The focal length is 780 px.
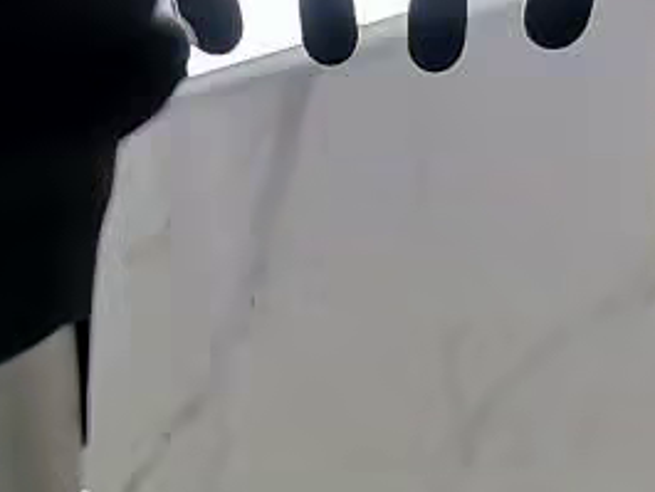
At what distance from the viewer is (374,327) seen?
912 millimetres

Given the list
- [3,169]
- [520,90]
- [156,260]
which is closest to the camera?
[3,169]

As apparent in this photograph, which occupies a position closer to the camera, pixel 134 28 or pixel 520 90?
pixel 134 28

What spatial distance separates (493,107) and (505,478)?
394 mm

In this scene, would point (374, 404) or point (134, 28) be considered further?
point (374, 404)

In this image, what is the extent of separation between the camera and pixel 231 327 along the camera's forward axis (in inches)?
39.74

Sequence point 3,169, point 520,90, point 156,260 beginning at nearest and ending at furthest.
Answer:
point 3,169 < point 520,90 < point 156,260

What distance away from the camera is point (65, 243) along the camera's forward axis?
6.6 centimetres

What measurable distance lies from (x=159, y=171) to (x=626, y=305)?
634 mm

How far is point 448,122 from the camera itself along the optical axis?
0.881 meters

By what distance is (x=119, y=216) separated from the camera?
111.5 cm

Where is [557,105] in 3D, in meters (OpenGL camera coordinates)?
(0.249, 0.152, -0.820)

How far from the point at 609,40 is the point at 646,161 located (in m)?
0.136

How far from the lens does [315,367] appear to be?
94.7cm

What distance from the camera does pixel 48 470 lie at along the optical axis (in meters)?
0.076

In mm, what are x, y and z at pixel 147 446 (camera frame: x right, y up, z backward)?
(-232, -256, -1064)

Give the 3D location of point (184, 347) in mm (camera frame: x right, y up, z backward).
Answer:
(-185, -129, -1044)

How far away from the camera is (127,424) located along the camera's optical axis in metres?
1.083

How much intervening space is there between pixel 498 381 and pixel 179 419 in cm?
42.6

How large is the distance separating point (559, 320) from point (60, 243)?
31.34 inches

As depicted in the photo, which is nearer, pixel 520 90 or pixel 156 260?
pixel 520 90

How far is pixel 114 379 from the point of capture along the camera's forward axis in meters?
1.102

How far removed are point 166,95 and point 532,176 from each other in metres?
0.800
